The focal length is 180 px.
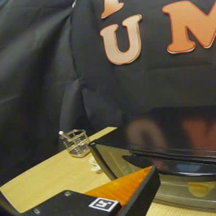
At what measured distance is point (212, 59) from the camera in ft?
1.945

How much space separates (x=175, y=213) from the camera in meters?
0.260

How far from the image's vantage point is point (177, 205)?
0.266 meters

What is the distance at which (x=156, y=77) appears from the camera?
817mm

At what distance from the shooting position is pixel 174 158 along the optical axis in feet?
0.578

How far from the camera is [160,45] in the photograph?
0.745 metres

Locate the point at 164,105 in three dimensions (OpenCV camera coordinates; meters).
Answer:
(0.281, -0.014, 0.846)

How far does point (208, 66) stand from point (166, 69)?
19.9 cm

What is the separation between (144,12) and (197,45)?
343 mm

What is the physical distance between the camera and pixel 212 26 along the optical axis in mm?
545

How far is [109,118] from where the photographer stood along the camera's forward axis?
3.811ft

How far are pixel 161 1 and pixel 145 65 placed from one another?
36.8 centimetres

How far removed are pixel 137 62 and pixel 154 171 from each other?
0.805 metres

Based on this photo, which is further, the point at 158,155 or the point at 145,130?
the point at 145,130

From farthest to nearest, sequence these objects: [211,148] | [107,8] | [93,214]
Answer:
[107,8] → [211,148] → [93,214]

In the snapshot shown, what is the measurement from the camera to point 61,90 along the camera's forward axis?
1.129 metres

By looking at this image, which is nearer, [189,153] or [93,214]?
[93,214]

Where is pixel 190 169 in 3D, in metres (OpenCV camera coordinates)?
(0.077, 0.071, 0.151)

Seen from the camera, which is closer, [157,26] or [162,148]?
[162,148]

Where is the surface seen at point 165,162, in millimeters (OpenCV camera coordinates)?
(59, 70, 178)

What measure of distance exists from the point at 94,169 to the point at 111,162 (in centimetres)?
29.9

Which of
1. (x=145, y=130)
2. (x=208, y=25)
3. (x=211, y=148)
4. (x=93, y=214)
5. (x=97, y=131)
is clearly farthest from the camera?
(x=97, y=131)

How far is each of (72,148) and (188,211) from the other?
0.513 m
